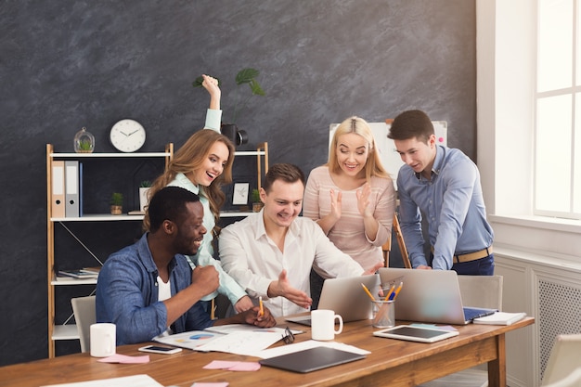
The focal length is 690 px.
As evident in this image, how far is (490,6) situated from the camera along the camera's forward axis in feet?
15.9

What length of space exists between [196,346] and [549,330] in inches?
100

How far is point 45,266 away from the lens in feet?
14.9

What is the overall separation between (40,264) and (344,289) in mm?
2729

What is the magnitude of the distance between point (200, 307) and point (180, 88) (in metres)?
2.40

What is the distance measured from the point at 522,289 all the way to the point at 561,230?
1.45 feet

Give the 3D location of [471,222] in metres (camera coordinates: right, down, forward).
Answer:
(0.89, 0.14, 3.37)

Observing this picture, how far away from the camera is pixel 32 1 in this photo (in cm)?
447

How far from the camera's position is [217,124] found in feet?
12.3

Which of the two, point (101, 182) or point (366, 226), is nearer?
point (366, 226)

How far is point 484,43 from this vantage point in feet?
16.3

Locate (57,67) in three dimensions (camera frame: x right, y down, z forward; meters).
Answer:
(-1.54, -0.83, 4.51)

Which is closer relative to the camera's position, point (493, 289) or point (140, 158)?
point (493, 289)

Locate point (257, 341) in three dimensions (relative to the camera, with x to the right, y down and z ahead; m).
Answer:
(-0.11, 0.48, 2.22)

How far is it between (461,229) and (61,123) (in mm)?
2727

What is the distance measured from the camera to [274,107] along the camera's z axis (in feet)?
15.9

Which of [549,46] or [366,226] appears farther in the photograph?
[549,46]

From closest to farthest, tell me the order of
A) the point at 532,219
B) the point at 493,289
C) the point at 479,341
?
the point at 479,341, the point at 493,289, the point at 532,219

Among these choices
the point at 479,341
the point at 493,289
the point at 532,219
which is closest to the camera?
the point at 479,341

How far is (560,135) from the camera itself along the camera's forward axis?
14.7 ft

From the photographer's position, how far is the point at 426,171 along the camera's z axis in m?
3.31

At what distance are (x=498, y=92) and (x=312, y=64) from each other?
1.32 m

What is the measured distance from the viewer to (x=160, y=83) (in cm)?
465
